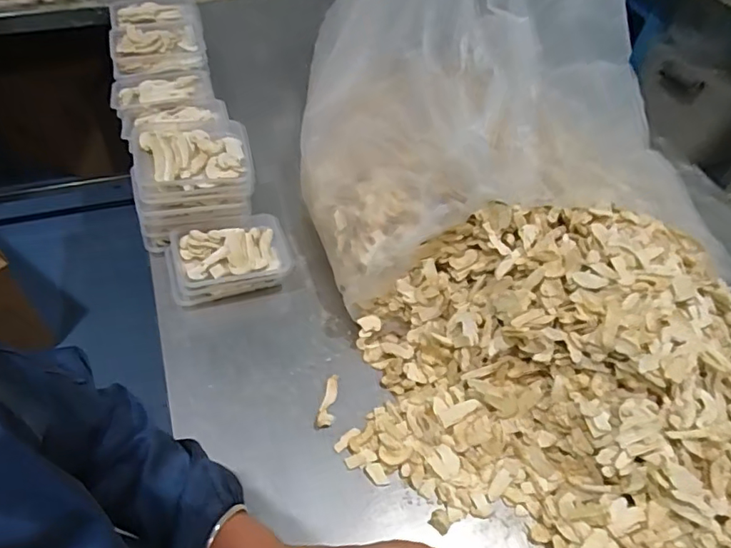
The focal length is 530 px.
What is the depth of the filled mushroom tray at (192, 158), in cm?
85.8
